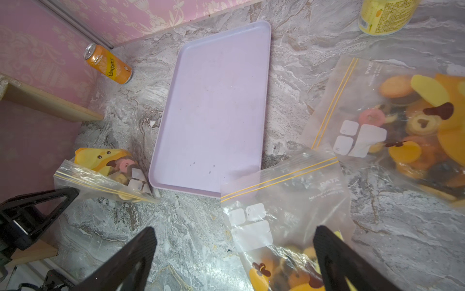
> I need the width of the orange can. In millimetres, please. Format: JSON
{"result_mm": 62}
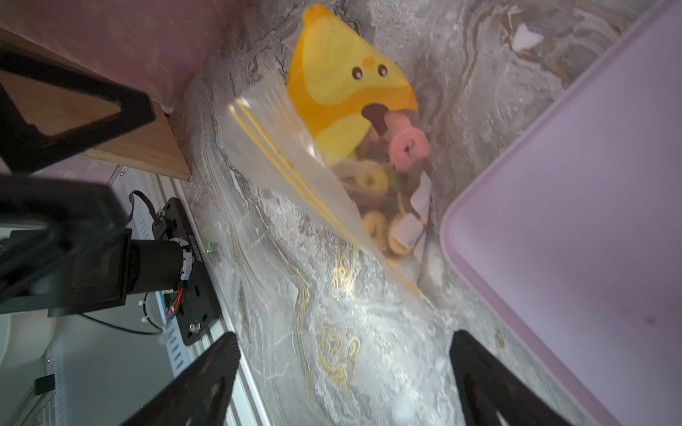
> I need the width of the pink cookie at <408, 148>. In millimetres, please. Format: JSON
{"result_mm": 30}
